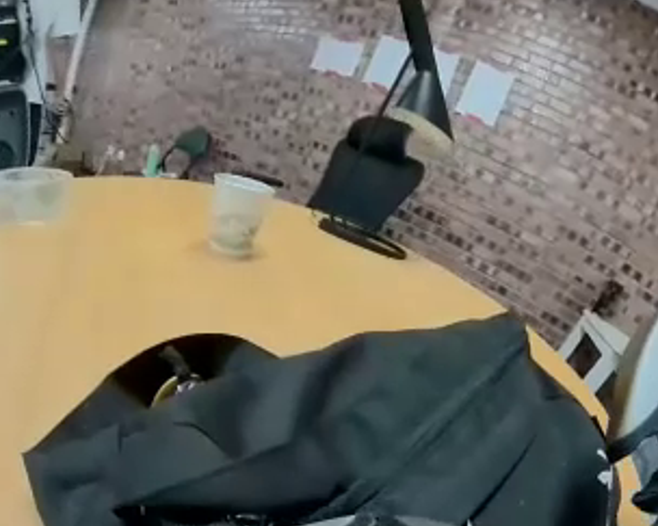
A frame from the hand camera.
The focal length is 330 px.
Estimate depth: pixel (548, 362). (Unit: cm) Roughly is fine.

45 cm

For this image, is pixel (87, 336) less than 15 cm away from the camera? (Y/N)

N

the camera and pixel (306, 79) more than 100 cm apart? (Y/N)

Y

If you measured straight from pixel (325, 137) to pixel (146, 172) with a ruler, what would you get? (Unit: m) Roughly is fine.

1.29 m

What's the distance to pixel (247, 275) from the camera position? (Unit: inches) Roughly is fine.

15 in

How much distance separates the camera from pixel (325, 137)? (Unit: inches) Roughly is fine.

81 in

